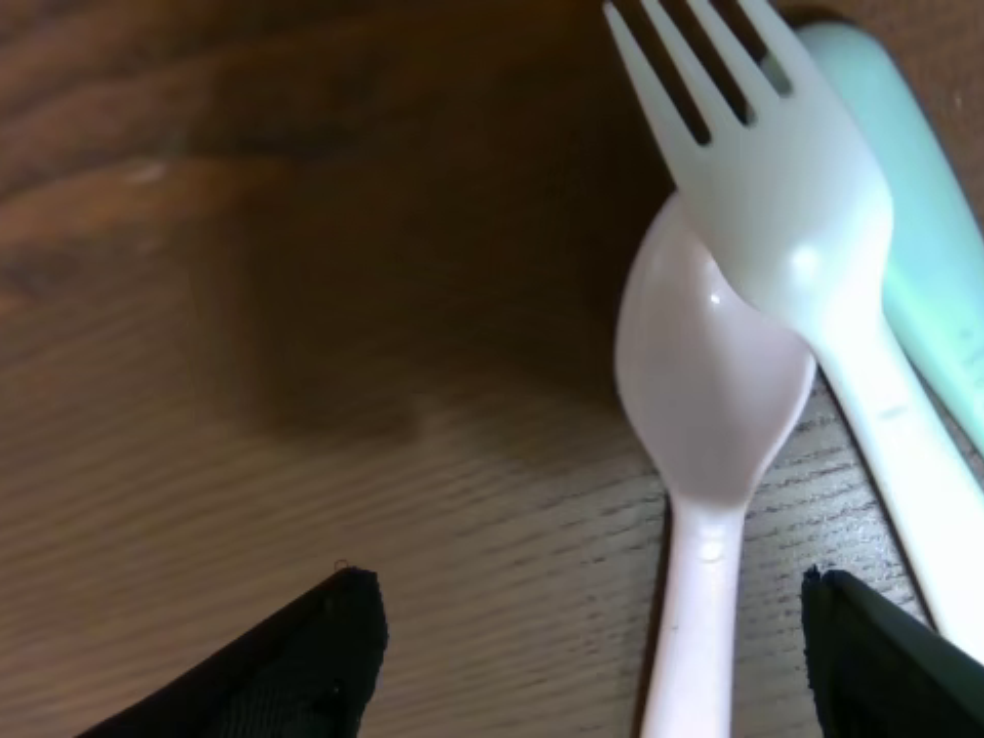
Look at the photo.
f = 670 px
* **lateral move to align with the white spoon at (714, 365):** 2.2 cm to the right
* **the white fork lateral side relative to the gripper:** Right
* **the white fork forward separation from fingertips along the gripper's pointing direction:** 2.2 cm
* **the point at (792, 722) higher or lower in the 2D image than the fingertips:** Lower
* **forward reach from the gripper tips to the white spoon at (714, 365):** 2.6 cm
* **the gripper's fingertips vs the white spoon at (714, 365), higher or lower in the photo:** Lower
